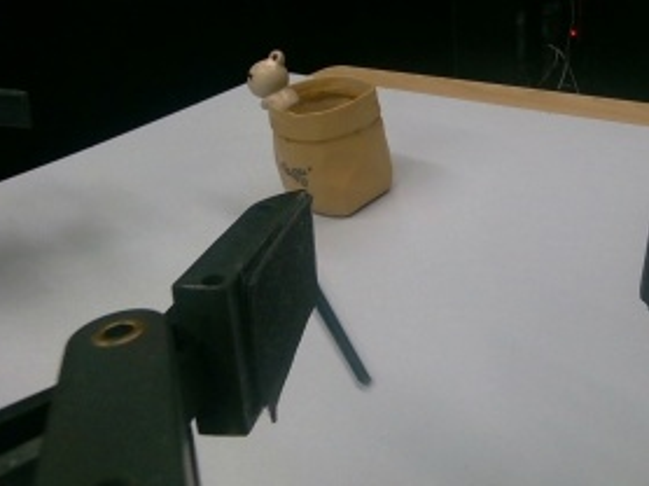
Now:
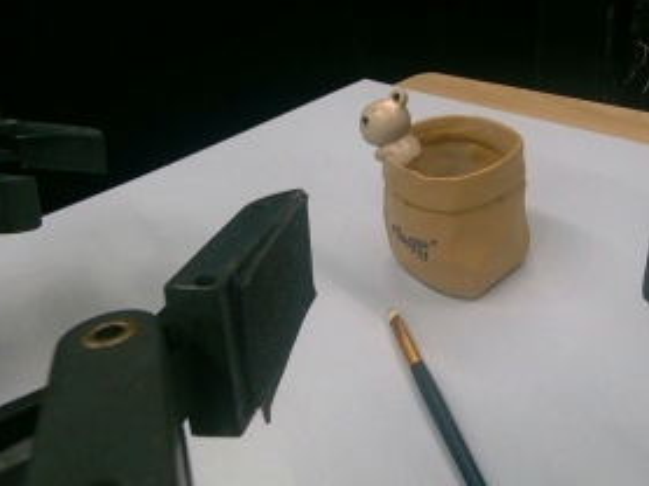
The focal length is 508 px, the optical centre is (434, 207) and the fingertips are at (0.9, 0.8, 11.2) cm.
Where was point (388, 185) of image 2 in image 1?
[275, 131]
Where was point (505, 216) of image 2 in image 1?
[365, 145]
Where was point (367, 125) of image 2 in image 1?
[252, 79]
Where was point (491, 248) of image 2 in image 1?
[356, 171]
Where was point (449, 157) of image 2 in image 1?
[322, 106]
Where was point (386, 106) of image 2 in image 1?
[267, 64]
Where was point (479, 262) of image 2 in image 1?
[347, 183]
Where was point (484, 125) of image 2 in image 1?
[351, 82]
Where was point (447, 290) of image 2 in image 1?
[325, 211]
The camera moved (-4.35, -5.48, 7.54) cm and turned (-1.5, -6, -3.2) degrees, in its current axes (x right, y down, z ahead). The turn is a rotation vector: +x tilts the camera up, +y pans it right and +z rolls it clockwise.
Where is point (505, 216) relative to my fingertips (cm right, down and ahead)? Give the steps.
In image 1: (365, 145)
Lens distortion: small
Without the rotation = (365, 145) rotated by (1.5, 6, 3.2) degrees = (422, 130)
Shift in y = 130 - 216 = -86 px
Pixels from centre = 130 - 207 = -77 px
Depth = (focal length * move down - pixels from centre * move ahead) / shift = (508 * (-5.48) - (-77) * 7.54) / (-86) = (-2783.84 - (-580.58)) / (-86) = -2203.26 / (-86) = 25.6 cm
Right of the camera = (x - centre x) * depth / focal length = (505 - 434) * 25.6 / 508 = 3.6 cm
Down from the camera = (y - centre y) * depth / focal length = (216 - 207) * 25.6 / 508 = 0.5 cm
From the fingertips = (right, down, depth) - fingertips = (3.6, 0.5, 25.6) - (0.9, 0.8, 11.2) = (2.7, -0.3, 14.4) cm
If I closed now, would that point be between the fingertips? no
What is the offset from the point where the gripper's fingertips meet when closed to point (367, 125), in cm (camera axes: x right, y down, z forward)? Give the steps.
In image 1: (252, 79)
Lens distortion: small
Without the rotation = (252, 79) rotated by (1.5, 6, 3.2) degrees = (316, 61)
Shift in y = 61 - 125 = -64 px
Pixels from centre = 61 - 207 = -146 px
Depth = (focal length * move down - pixels from centre * move ahead) / shift = (508 * (-5.48) - (-146) * 7.54) / (-64) = (-2783.84 - (-1100.84)) / (-64) = -1683 / (-64) = 26.3 cm
Right of the camera = (x - centre x) * depth / focal length = (367 - 434) * 26.3 / 508 = -3.5 cm
Down from the camera = (y - centre y) * depth / focal length = (125 - 207) * 26.3 / 508 = -4.2 cm
From the fingertips = (right, down, depth) - fingertips = (-3.5, -4.2, 26.3) - (0.9, 0.8, 11.2) = (-4.4, -5.0, 15.1) cm
If I closed now, would that point be between the fingertips? no
